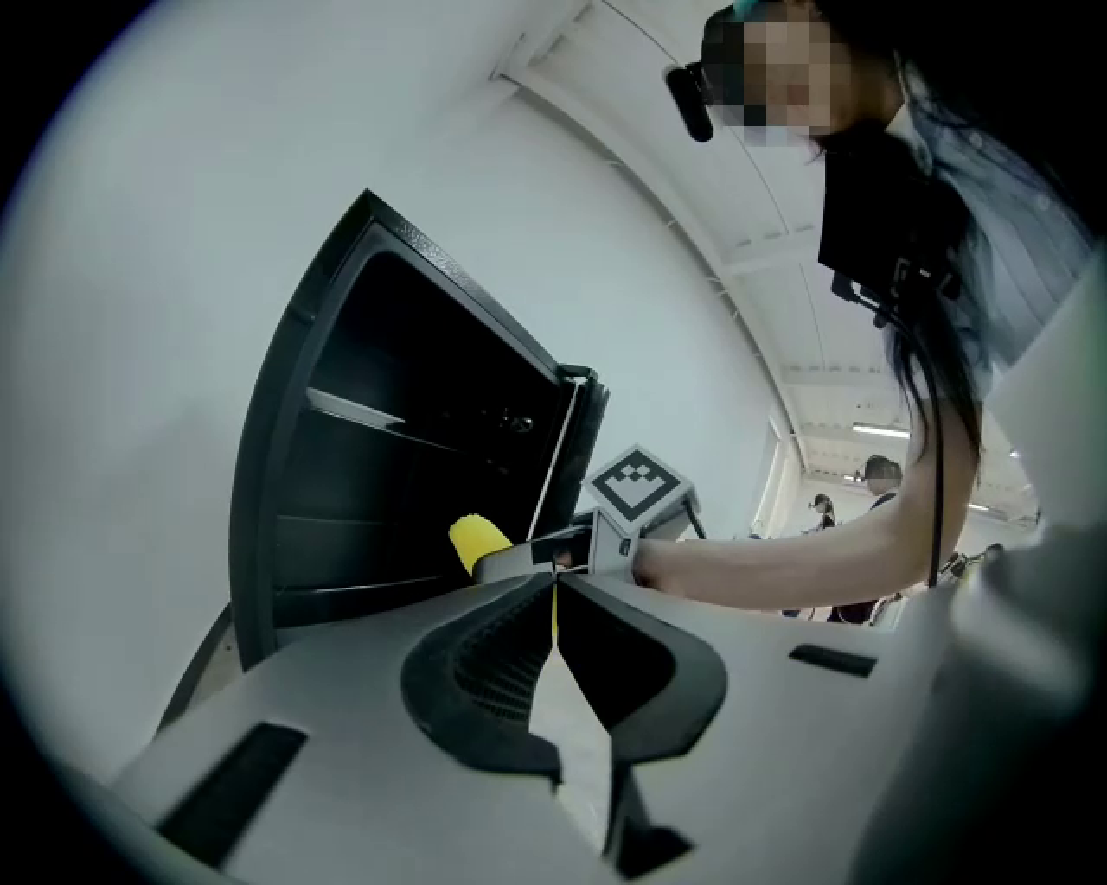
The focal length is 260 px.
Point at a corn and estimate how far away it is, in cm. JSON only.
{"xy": [476, 541], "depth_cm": 24.1}
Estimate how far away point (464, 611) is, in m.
0.07
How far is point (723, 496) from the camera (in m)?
2.22
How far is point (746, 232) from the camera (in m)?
1.38
